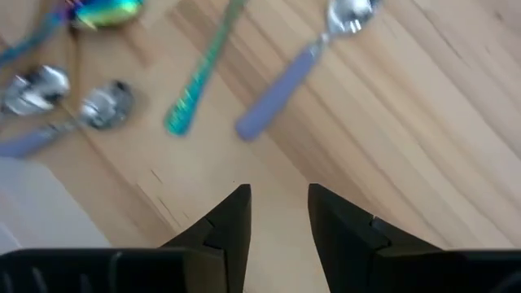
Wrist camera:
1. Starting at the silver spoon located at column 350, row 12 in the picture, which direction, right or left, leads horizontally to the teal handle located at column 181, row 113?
left
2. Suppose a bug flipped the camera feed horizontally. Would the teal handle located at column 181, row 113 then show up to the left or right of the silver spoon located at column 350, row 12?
right
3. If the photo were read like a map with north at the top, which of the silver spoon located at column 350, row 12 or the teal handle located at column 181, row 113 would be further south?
the teal handle
